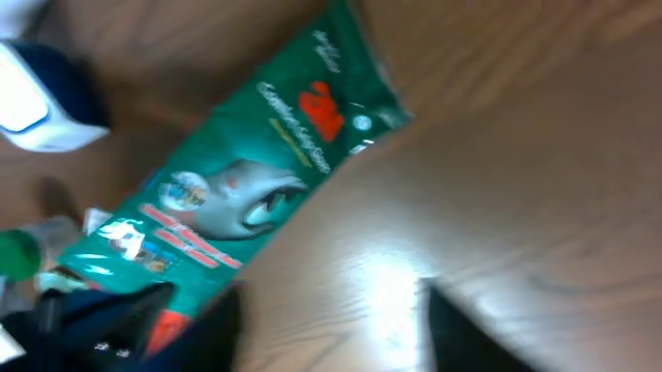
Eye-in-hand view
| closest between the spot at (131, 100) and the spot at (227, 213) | the spot at (227, 213) |
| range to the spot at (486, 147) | 0.328 m |
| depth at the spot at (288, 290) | 0.420 m |
